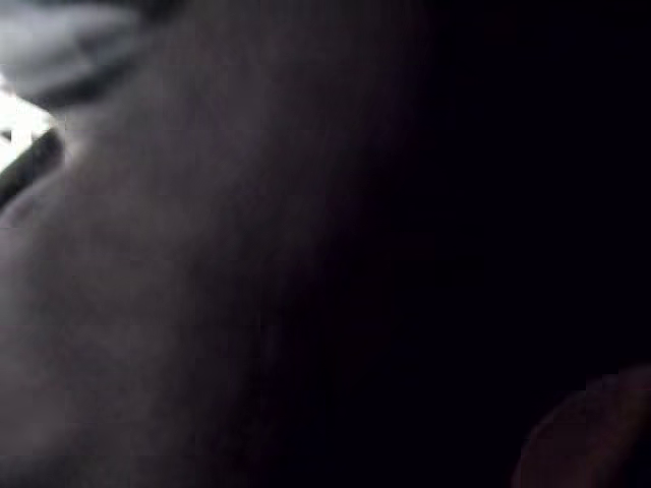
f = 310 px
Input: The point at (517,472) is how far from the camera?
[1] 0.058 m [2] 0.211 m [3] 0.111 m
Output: [1] 0.058 m
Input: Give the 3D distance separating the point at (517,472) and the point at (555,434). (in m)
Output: 0.010 m
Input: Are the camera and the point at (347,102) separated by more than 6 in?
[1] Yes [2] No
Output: [2] No
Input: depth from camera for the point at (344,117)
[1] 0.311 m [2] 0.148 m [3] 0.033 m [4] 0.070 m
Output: [4] 0.070 m
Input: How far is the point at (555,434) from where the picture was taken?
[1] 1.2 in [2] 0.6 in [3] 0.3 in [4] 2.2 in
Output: [4] 2.2 in
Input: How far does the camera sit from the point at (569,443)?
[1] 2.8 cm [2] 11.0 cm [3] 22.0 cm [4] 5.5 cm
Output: [4] 5.5 cm
